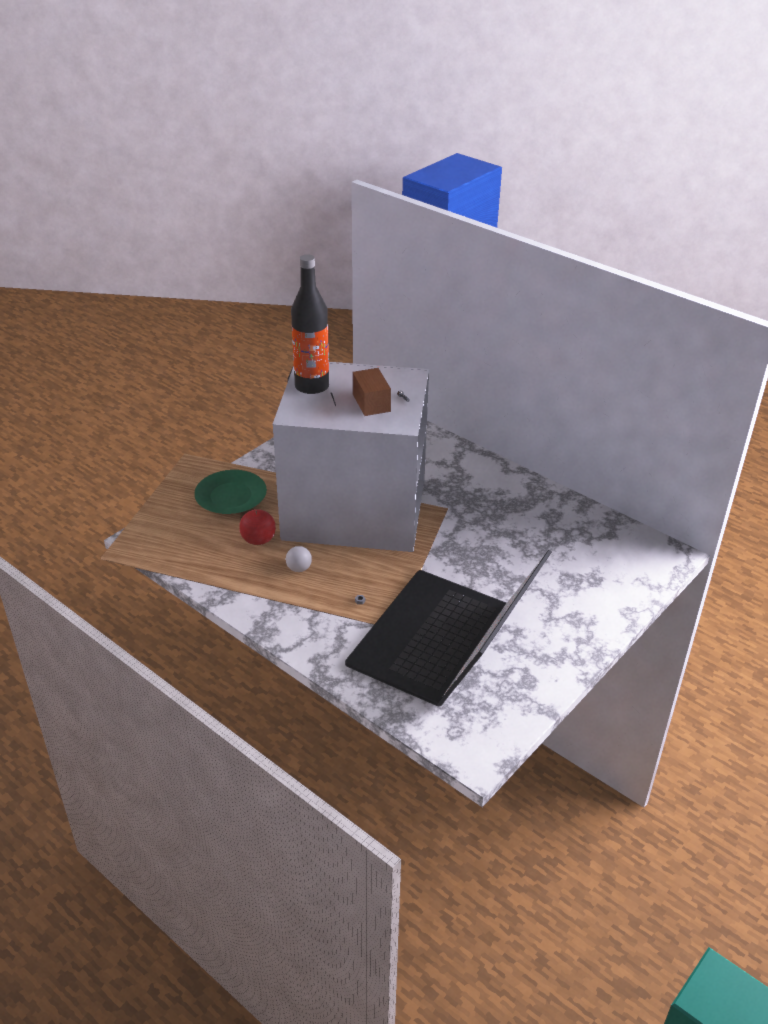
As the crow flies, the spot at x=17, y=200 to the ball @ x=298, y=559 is 3.6 meters.
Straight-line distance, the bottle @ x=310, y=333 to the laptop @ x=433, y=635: 0.7 meters.
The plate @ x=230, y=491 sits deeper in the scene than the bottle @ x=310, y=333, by 0.3 meters.
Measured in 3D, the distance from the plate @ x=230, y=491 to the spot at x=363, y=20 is 2.7 meters.
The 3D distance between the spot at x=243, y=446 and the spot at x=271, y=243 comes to 1.3 meters.
